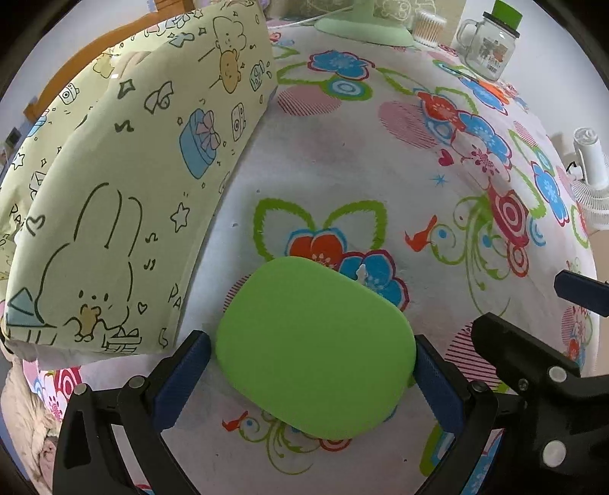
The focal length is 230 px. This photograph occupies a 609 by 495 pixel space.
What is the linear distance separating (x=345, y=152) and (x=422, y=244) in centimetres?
7.9

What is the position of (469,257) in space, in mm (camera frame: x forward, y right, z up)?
(124, 104, 5)

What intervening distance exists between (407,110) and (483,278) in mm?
156

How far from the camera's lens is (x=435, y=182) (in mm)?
139

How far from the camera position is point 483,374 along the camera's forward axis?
0.338 ft

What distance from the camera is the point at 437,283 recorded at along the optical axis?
4.71 inches

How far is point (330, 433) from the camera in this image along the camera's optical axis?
3.36 inches

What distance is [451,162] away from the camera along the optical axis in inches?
5.74

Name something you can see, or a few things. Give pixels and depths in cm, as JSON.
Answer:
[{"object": "flowered tablecloth", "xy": [342, 160], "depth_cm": 14.2}]

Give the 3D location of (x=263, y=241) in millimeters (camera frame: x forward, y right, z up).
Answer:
(126, -24, 13)

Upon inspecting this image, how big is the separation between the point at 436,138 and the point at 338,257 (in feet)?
0.459

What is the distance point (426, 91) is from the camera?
0.579ft

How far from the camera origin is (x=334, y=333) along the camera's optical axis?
9.9 centimetres

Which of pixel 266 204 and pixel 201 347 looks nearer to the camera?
pixel 201 347

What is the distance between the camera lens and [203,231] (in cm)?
11.8

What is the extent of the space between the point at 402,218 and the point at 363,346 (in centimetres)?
7.9

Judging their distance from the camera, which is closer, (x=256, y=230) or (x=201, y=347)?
(x=201, y=347)
